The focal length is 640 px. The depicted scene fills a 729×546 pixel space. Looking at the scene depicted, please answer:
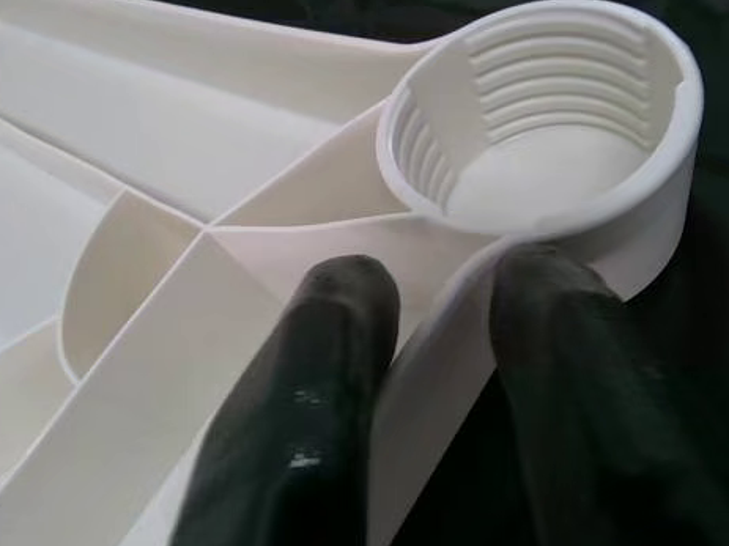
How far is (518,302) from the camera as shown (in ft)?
0.269

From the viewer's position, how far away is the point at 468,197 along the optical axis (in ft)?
0.477

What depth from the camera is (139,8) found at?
7.88 inches

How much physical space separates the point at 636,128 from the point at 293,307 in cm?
8.7

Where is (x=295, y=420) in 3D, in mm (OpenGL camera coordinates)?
(-7, -14, -62)

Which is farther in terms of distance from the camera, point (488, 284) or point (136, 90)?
point (136, 90)

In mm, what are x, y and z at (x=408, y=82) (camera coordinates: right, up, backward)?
(9, 37, -124)

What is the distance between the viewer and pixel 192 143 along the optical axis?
0.203m

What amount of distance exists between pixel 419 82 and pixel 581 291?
0.066m

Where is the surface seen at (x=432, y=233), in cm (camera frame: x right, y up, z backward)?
(1.1, 0.7, -10.7)

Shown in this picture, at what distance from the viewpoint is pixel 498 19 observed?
0.398 feet

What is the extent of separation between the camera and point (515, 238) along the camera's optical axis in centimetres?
9.7

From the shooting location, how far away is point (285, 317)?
78 mm

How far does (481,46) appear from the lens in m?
0.125

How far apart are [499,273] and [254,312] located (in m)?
0.073

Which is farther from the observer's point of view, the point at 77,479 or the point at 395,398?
the point at 77,479

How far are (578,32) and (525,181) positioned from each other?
34mm

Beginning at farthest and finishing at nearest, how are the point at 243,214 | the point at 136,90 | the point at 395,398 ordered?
the point at 136,90 → the point at 243,214 → the point at 395,398

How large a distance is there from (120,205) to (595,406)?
12.1 centimetres

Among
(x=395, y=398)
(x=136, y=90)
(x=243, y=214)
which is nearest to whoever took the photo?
(x=395, y=398)

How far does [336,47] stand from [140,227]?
62 millimetres

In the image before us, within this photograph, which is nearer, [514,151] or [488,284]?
[488,284]

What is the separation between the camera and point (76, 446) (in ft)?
0.448
